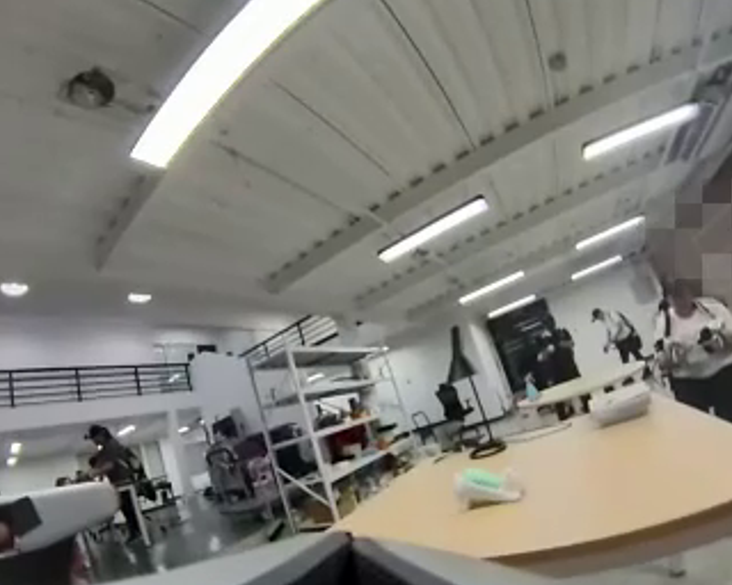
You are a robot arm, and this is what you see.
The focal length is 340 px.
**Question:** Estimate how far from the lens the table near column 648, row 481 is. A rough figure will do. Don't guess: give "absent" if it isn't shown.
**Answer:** 0.5 m

